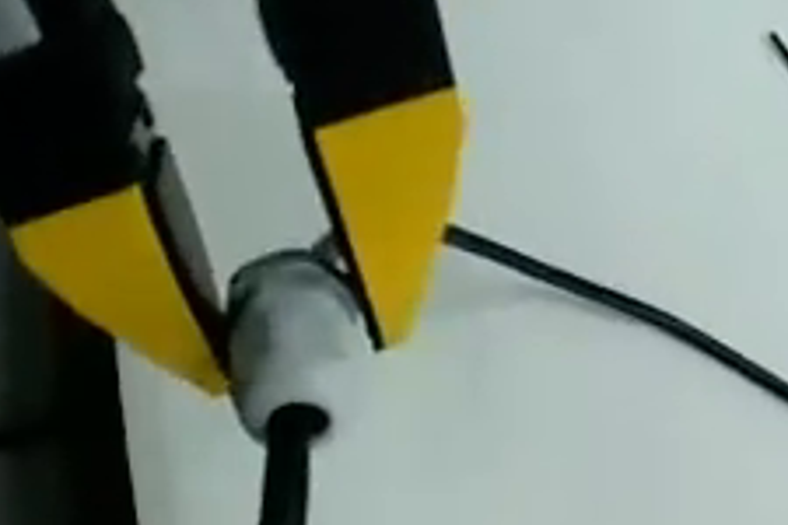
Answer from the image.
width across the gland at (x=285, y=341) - 2 centimetres
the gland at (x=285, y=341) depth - 11 centimetres
